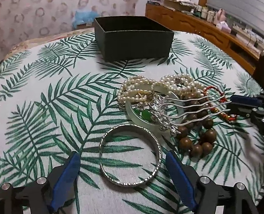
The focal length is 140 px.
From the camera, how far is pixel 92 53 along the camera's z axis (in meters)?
0.248

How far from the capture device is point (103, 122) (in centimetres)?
14.6

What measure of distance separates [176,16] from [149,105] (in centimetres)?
180.7

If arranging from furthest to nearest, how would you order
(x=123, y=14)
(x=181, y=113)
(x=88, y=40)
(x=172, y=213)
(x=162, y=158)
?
(x=123, y=14)
(x=88, y=40)
(x=181, y=113)
(x=162, y=158)
(x=172, y=213)

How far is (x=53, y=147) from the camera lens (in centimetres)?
11.9

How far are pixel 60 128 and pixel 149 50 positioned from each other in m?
0.195

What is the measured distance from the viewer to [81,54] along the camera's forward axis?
0.797 ft

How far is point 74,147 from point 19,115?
0.101 metres

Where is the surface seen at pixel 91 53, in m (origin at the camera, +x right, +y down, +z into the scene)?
(-0.078, -0.108, 0.249)

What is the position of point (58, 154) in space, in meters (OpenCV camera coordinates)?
(-0.072, 0.046, 0.115)

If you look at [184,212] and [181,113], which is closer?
[184,212]

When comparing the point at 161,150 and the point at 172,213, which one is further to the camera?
the point at 161,150

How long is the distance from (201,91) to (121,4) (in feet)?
7.110

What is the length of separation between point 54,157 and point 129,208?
8.6 centimetres

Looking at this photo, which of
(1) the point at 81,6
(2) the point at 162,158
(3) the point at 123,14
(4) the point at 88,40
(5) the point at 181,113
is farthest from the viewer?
(3) the point at 123,14

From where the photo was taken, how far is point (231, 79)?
25.0 cm

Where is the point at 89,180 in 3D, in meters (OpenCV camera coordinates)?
(-0.037, 0.064, 0.104)

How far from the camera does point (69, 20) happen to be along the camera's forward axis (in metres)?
1.564

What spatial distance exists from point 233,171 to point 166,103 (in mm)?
122

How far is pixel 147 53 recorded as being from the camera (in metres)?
0.237

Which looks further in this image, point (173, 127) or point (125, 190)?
point (173, 127)

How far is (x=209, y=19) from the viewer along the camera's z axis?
1.251 m

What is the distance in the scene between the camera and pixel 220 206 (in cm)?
8.9
